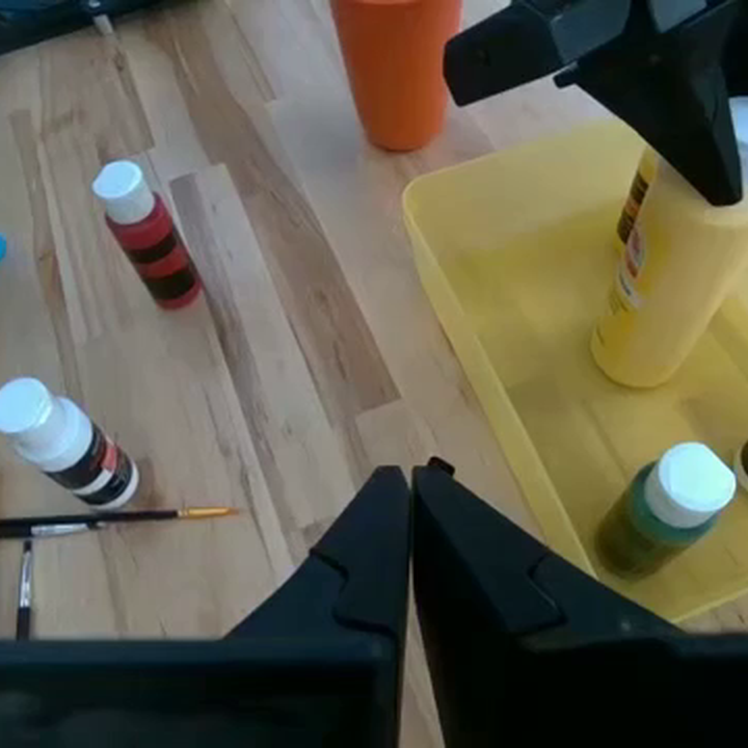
The orange cup appears at a camera distance of 38.0 centimeters.
Taking depth into account, the orange cup at (395, 32) and the tall yellow bottle at (692, 242) are 21.2 centimeters apart.
From the image, the width of the red bottle at (142, 225) is estimated at 3.2 centimeters.
Of the tall yellow bottle at (692, 242) and the red bottle at (142, 225), the one nearer the lens is the tall yellow bottle.
